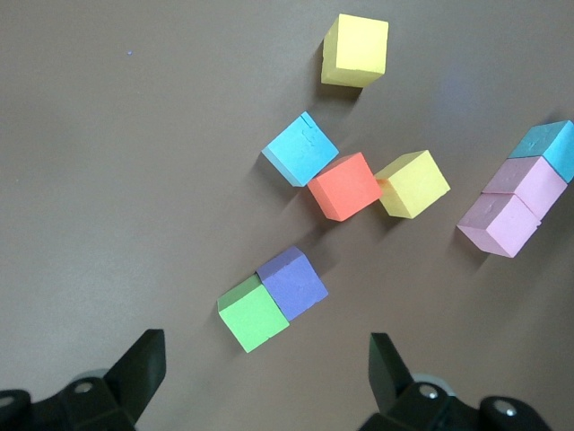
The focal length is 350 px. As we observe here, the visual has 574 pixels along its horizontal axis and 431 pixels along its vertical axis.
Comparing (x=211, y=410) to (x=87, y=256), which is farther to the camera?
(x=211, y=410)

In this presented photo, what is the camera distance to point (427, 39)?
1.552 feet

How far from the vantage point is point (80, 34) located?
0.39 m

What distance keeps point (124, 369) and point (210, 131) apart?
35.4 centimetres

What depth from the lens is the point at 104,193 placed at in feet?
1.35

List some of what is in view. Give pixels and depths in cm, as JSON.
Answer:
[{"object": "purple block", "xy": [293, 282], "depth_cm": 40.3}, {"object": "green cube", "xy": [255, 314], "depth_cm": 39.8}]

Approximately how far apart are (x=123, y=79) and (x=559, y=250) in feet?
2.20

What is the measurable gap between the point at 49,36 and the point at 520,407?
513mm

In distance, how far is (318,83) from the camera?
1.478 feet

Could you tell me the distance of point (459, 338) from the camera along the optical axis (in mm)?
522

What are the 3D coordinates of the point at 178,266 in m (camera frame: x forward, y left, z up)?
(0.436, 0.140, -0.059)

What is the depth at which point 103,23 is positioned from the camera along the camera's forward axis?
0.40 metres

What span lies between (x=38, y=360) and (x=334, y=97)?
1.611ft

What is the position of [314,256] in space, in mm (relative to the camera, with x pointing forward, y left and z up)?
(468, -33, -50)

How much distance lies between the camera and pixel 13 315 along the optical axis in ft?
1.33

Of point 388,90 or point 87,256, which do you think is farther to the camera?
point 388,90

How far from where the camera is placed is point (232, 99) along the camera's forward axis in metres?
0.43

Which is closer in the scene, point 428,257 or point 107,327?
point 107,327
